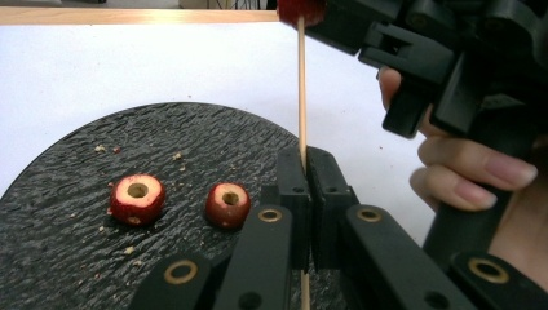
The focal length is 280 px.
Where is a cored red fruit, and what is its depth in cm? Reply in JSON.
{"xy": [137, 196], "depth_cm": 17.0}
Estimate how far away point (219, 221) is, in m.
0.178
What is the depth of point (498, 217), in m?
0.118
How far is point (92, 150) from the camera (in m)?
0.189
